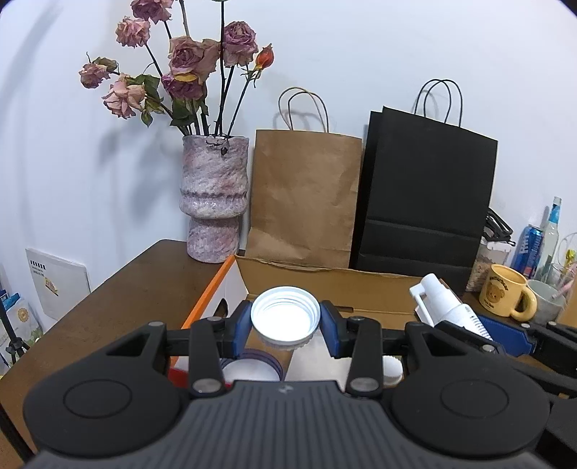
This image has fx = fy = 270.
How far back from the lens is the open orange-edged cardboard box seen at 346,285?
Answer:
From where the picture was taken, the open orange-edged cardboard box seen at 346,285 is about 39.6 cm away.
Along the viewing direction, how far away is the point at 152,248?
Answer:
The range from the camera to the point at 152,248 is 54.4 cm.
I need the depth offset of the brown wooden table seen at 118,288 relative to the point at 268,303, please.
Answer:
The brown wooden table seen at 118,288 sits deeper in the scene than the point at 268,303, by 23.3 cm.
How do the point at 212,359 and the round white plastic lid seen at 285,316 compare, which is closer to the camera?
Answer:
For the point at 212,359 versus the round white plastic lid seen at 285,316, closer to the camera is the point at 212,359.
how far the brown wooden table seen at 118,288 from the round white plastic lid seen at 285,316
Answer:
The distance separating the brown wooden table seen at 118,288 and the round white plastic lid seen at 285,316 is roughly 36.9 cm.
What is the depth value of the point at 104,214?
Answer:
The point at 104,214 sits 63.3 cm from the camera.
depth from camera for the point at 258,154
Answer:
The point at 258,154 appears at a camera distance of 51.3 cm.
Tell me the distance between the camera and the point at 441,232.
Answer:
The z-distance from the camera to the point at 441,232 is 44.6 cm.
